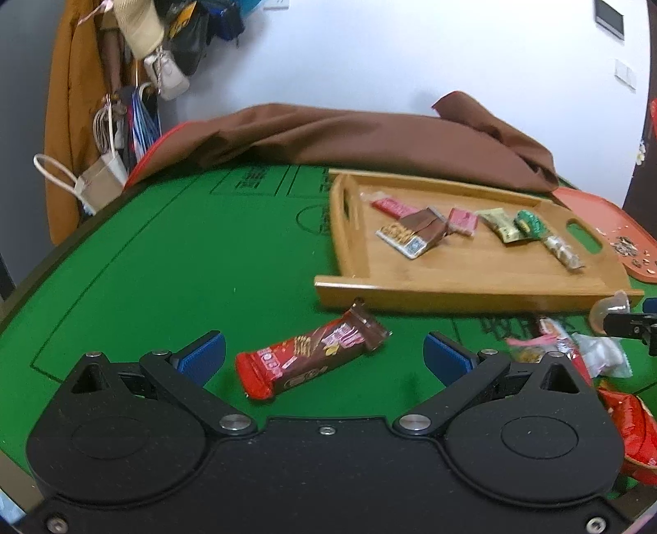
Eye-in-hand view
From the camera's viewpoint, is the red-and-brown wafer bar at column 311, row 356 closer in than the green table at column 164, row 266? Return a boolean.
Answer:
True
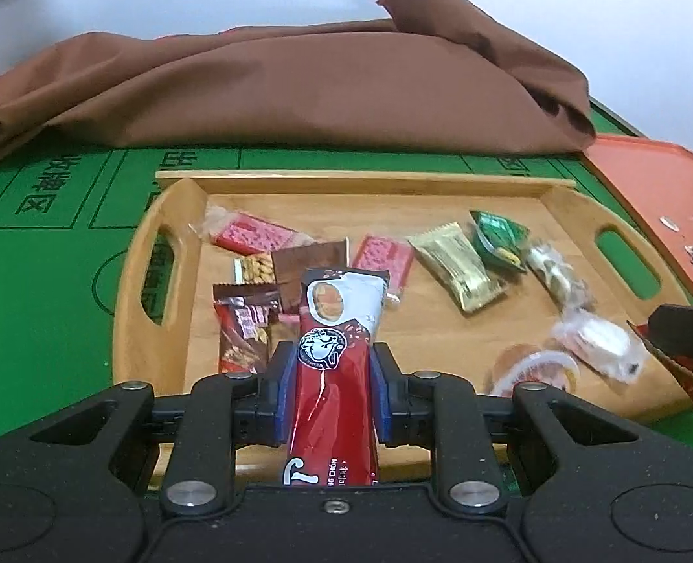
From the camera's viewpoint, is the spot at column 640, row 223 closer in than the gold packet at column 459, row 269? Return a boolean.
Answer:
False
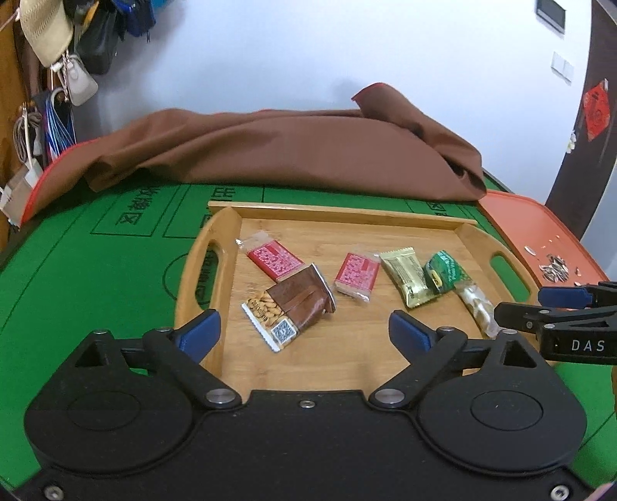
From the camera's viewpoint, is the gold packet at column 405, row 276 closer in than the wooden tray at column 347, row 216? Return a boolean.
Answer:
True
